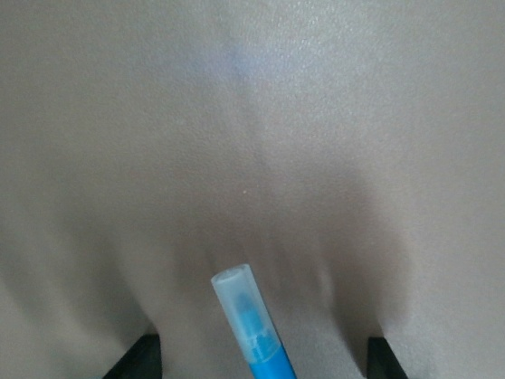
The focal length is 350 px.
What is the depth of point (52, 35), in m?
0.123
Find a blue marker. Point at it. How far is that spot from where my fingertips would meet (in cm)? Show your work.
Where the fingertips would meet: at (268, 346), depth ~ 16.4 cm
Blue marker: at (233, 284), depth ~ 13.0 cm
Forward = object depth - fingertip depth = 13.0 - 16.4 = -3.4 cm
Right of the fingertips ~ -1.1 cm
Down from the fingertips ~ -3.5 cm
Total distance = sqrt(forward**2 + right**2 + down**2) = sqrt((-3.4)**2 + (-1.1)**2 + (-3.5)**2) = 5.0 cm
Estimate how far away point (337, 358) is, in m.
0.147
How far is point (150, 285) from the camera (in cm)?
14.0
